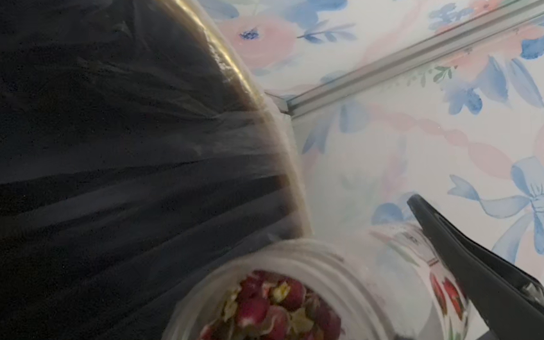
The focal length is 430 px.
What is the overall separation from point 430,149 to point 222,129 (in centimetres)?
56.9

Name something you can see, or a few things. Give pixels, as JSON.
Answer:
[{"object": "labelled jar", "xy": [410, 290]}]

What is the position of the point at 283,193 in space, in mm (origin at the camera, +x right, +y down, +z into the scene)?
(8, 10, 215)

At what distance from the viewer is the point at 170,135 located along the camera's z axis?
21.9 centimetres

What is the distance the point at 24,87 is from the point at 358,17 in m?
0.46

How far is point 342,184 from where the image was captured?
78.9 centimetres

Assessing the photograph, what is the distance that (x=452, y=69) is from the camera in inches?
26.84

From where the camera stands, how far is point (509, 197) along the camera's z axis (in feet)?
2.04

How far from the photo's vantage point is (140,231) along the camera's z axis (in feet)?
0.81

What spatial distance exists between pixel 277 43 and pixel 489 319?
20.41 inches

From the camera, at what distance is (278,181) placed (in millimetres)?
214

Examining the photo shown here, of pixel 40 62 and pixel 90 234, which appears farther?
pixel 90 234

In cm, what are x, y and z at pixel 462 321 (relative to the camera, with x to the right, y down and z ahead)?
(7.0, 5.2, 15.1)

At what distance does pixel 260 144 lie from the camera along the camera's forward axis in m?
0.21

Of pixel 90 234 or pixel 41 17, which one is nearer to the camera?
pixel 41 17

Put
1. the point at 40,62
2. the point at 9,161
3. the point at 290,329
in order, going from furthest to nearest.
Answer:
the point at 9,161
the point at 40,62
the point at 290,329

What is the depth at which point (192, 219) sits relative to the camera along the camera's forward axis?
0.769 ft

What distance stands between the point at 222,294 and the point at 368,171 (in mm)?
672
